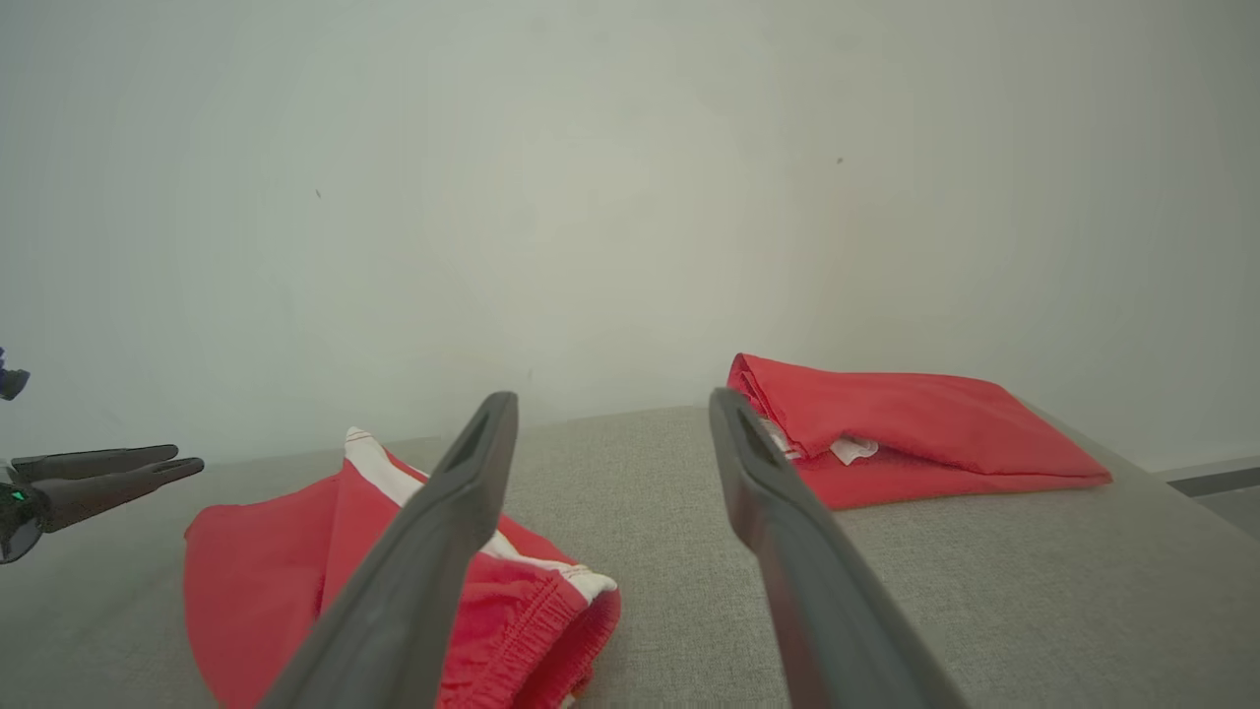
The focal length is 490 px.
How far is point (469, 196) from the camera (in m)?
0.55
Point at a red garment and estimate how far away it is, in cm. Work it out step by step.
Pixel: (965, 441)
Edges: (784, 431), (1099, 464)
Size in the image = √((1099 − 784)² + (464 − 431)²) = 317 px
Real size ≈ 20.5 cm
Distance from the camera = focal length × real size / size in the image = 490 × 20.5 / 317 = 31.7 cm
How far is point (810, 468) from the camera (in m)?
0.32
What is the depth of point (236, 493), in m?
0.37
